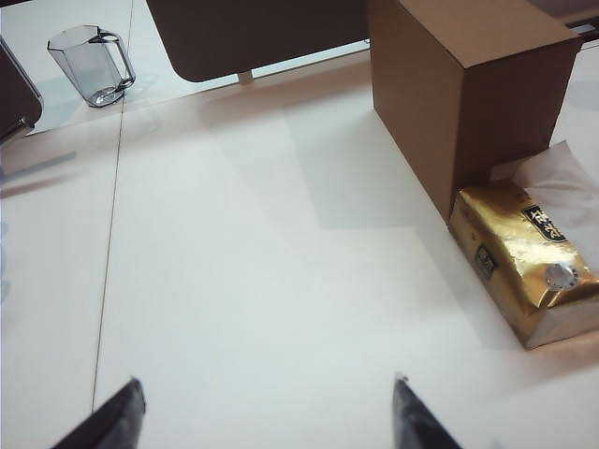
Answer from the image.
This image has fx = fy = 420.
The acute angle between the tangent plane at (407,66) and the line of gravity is 1°.
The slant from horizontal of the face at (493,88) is 85°.
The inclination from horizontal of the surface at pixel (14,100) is 90°.
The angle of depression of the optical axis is 46°.
